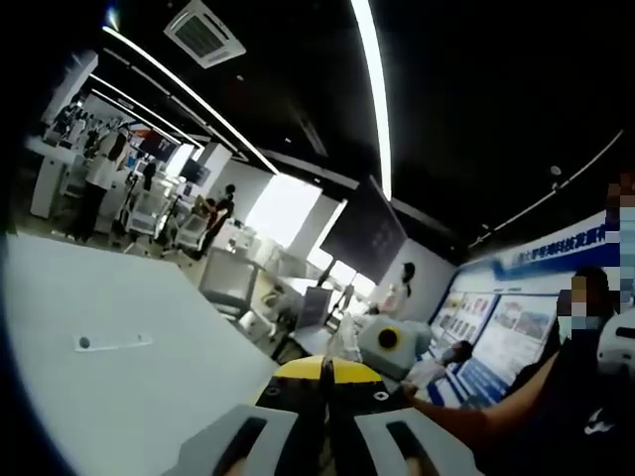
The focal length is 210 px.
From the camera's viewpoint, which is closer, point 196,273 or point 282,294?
point 282,294

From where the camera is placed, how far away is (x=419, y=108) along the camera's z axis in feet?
5.356

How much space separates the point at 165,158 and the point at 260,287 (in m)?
2.779

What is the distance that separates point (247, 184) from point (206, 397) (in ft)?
20.950

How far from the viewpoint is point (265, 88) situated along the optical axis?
7.618 ft

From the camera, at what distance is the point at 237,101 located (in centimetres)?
289.5

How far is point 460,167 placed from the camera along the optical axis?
2.105 m

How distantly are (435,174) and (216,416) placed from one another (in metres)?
3.310

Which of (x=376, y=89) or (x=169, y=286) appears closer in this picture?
(x=169, y=286)

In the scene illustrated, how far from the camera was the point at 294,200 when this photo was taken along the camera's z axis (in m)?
5.434

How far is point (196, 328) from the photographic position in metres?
0.674

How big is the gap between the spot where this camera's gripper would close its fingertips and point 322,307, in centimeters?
99.5

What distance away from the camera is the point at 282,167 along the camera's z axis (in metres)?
5.442

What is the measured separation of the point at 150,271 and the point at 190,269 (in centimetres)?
230.8

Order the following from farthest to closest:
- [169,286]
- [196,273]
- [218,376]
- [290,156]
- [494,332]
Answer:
[290,156] → [196,273] → [494,332] → [169,286] → [218,376]

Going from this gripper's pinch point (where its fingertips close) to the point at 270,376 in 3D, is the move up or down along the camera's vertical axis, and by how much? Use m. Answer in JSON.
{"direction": "down", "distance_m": 0.395}

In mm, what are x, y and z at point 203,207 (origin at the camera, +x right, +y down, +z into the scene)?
(-1696, -700, 2431)

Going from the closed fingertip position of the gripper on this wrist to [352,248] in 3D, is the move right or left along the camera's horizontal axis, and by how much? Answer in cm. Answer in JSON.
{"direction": "right", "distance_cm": 10.2}

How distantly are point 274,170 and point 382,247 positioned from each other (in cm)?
518.6

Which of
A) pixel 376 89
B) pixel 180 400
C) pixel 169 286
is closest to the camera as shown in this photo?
pixel 180 400

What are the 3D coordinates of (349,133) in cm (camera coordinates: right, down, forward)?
(32.3, -194.7, 282.2)

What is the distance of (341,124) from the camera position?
2.674 meters

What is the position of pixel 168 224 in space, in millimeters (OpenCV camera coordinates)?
(-2733, -591, 2773)

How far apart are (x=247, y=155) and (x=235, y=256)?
5.507 metres

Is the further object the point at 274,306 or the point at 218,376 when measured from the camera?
the point at 274,306

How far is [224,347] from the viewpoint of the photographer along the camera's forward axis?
685 millimetres

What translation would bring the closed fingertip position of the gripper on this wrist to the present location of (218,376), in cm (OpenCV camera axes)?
(-34.7, 32.1, 40.1)
